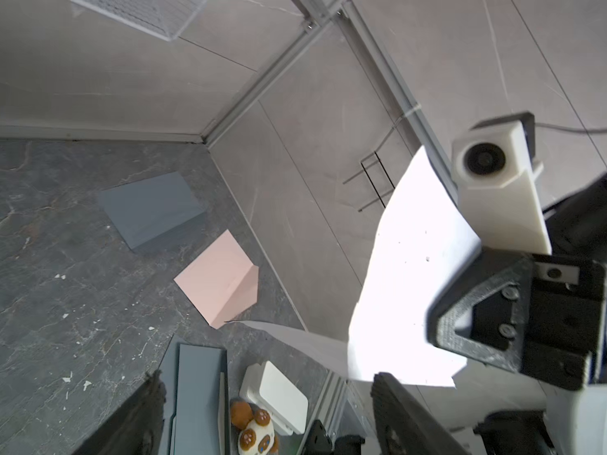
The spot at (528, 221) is 47.1cm above the table.
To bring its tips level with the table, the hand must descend 36.9cm.
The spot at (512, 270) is 45.2cm above the table.
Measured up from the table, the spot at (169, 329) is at 0.0cm.
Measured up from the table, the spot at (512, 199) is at 47.0cm.
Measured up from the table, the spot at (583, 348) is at 46.2cm.
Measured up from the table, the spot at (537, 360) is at 44.2cm.
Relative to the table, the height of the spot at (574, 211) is 50.3cm.
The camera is 44.1cm above the table.
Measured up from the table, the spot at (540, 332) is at 45.0cm.
